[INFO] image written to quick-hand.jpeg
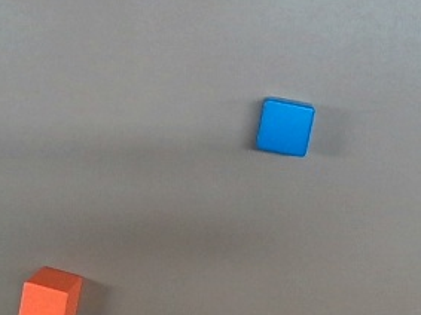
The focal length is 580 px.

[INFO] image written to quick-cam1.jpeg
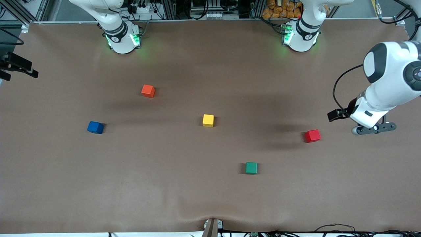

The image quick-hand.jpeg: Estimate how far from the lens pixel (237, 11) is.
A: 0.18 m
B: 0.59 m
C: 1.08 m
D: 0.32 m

B: 0.59 m

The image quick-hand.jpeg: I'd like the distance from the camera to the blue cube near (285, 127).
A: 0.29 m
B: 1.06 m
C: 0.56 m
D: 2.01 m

C: 0.56 m

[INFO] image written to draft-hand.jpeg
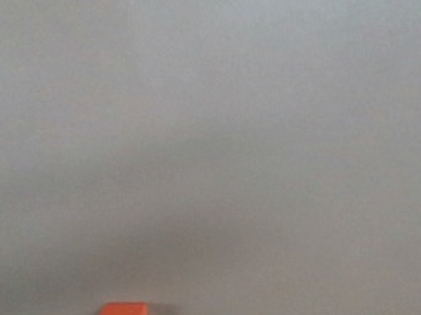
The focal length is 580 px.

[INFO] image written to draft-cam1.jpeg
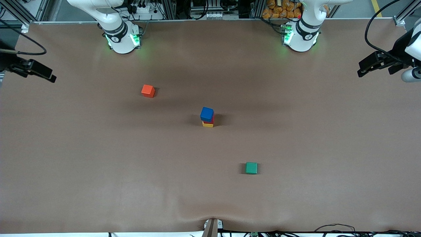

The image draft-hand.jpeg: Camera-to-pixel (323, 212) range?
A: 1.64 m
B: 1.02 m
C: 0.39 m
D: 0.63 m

D: 0.63 m

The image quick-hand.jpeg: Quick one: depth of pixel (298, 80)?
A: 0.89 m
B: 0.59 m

B: 0.59 m

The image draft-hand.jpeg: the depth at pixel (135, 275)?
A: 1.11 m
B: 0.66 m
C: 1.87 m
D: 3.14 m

B: 0.66 m

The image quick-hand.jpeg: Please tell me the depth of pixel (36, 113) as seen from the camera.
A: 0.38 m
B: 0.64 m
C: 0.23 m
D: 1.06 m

B: 0.64 m

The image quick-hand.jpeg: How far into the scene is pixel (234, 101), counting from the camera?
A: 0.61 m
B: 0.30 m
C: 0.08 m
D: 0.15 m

A: 0.61 m

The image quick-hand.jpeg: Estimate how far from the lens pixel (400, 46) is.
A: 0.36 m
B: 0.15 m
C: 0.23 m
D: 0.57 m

D: 0.57 m

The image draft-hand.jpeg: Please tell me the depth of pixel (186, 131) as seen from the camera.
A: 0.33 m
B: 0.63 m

B: 0.63 m

